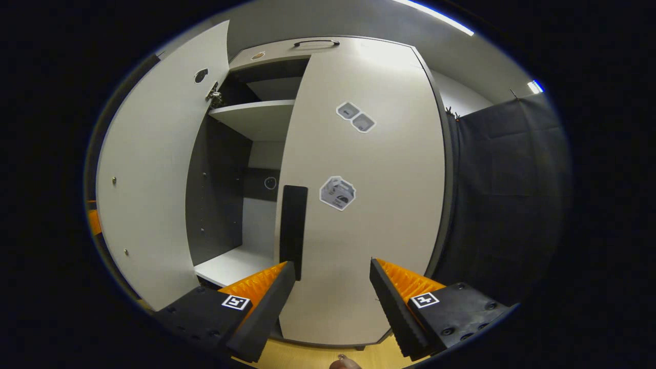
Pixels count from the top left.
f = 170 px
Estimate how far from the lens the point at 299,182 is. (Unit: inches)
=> It's roughly 9.0 inches from the lens.
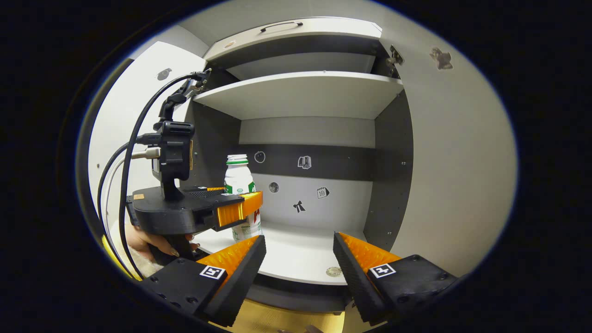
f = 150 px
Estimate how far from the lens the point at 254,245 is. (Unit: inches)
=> It's roughly 4.7 inches from the lens.
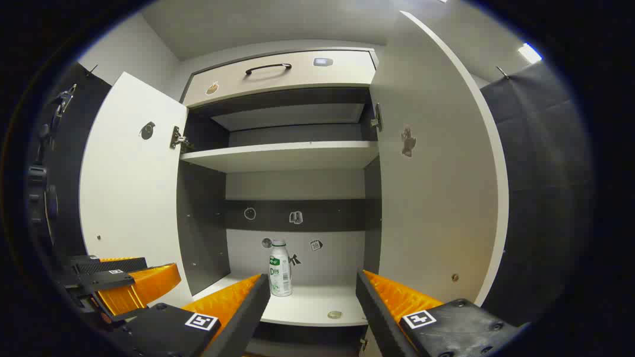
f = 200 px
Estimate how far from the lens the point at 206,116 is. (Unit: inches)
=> It's roughly 18.5 inches from the lens.
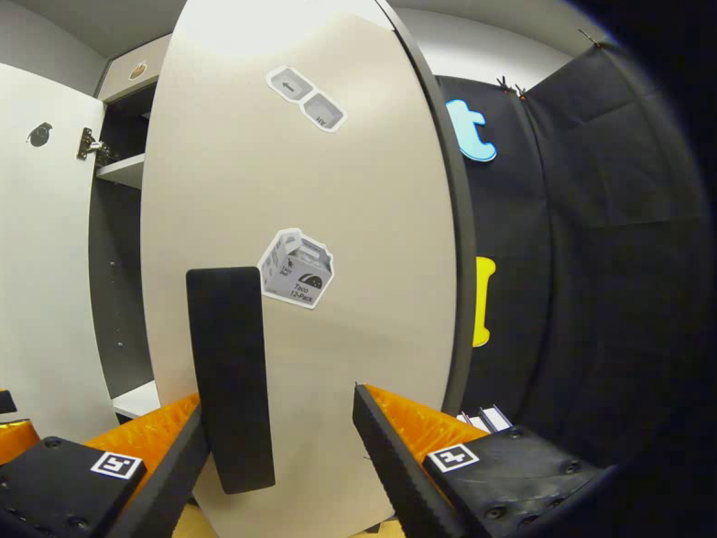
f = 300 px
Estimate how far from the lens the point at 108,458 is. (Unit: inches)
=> It's roughly 1.9 inches from the lens.
